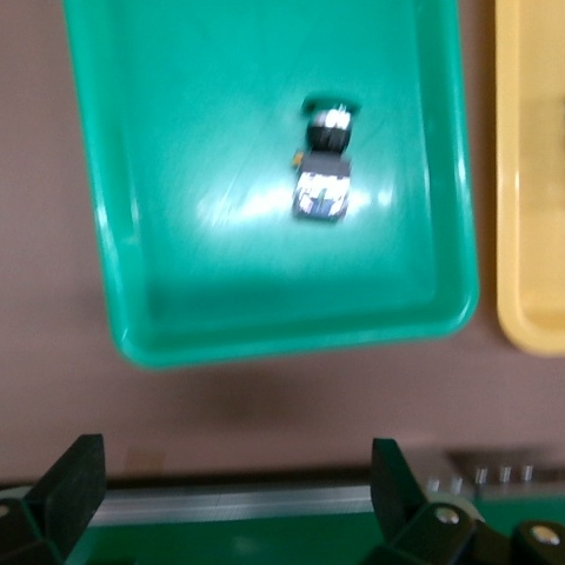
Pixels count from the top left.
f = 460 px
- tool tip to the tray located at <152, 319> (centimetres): 18.8
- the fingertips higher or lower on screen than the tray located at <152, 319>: lower
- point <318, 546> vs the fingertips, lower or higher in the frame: lower
